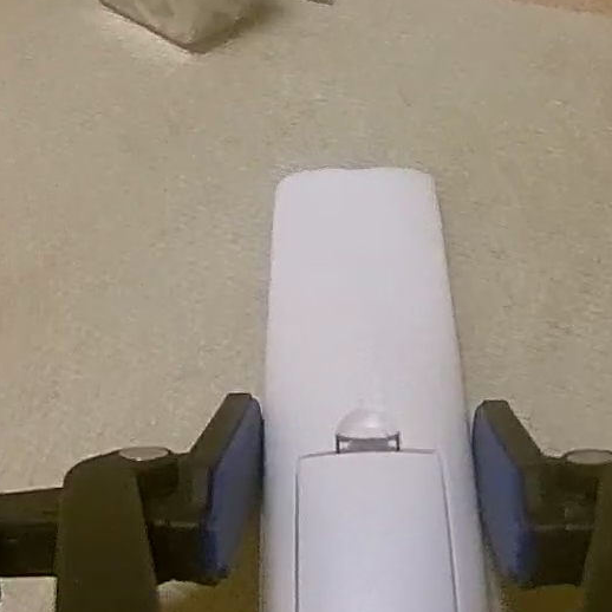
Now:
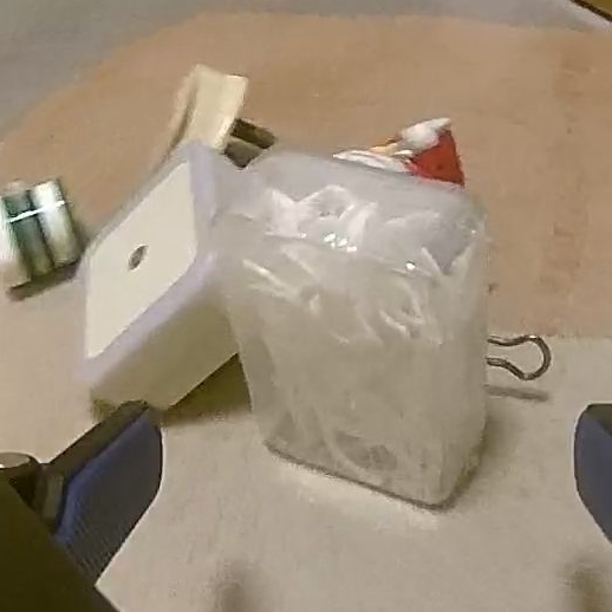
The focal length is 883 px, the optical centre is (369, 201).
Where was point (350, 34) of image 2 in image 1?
out of view
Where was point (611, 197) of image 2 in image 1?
out of view
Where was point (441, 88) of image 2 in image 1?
out of view
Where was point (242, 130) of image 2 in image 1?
out of view
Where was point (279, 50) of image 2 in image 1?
out of view
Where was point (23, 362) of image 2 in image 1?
out of view
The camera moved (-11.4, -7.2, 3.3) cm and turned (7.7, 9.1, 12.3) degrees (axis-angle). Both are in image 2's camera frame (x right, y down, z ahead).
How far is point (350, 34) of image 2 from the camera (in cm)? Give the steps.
Same point in image 1: out of view, so can't triangulate
Depth ≈ 40.3 cm
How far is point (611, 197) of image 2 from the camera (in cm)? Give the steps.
Same point in image 1: out of view, so can't triangulate
Depth ≈ 30.3 cm
